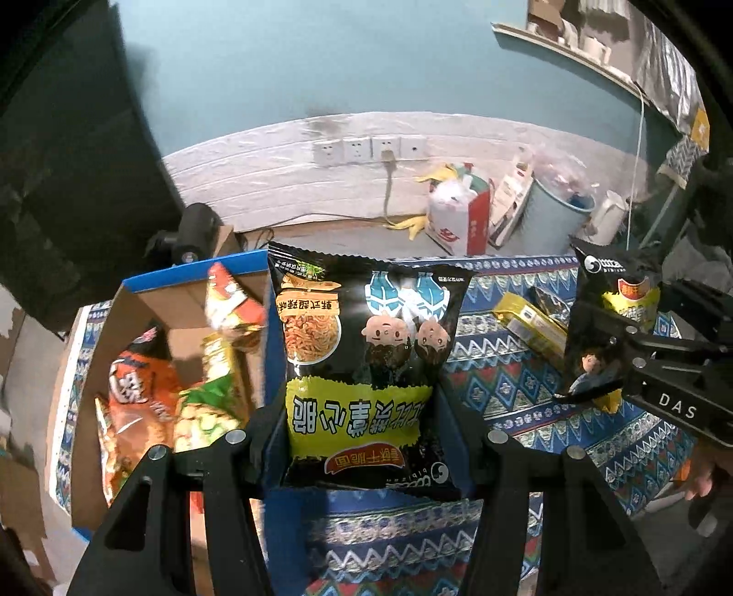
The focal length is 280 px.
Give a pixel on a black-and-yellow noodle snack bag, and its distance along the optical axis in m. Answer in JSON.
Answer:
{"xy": [367, 367], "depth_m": 0.097}

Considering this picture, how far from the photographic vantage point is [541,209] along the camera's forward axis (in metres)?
0.713

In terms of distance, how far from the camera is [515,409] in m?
0.269

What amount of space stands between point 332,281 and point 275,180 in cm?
84.5

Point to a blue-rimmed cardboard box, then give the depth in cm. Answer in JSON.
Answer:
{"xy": [138, 284], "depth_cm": 25.9}

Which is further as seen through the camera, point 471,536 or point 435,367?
point 471,536

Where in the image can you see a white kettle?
(609, 216)

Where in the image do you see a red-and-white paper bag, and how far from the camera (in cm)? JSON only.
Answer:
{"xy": [458, 220], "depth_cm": 70.2}

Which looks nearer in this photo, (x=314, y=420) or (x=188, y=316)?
(x=314, y=420)

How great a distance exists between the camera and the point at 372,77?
556 mm

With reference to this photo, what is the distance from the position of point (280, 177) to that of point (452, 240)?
0.568 metres

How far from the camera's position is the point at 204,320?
0.322 meters

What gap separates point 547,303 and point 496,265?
0.289 ft

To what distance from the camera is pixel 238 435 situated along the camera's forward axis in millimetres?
74

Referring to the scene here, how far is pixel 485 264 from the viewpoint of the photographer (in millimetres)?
353

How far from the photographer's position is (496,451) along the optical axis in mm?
66

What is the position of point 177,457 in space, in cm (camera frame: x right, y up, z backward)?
(-5.8, -4.6, -6.3)

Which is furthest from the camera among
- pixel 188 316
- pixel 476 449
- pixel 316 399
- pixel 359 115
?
pixel 359 115

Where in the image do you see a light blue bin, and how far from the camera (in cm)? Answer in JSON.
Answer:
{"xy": [555, 220], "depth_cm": 69.8}

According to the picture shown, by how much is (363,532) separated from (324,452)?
0.577 feet

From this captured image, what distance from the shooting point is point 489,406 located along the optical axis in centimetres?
27.2

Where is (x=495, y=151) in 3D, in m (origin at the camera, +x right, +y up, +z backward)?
(0.421, 0.507, -0.734)

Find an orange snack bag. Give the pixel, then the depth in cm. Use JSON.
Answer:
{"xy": [138, 394], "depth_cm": 19.3}
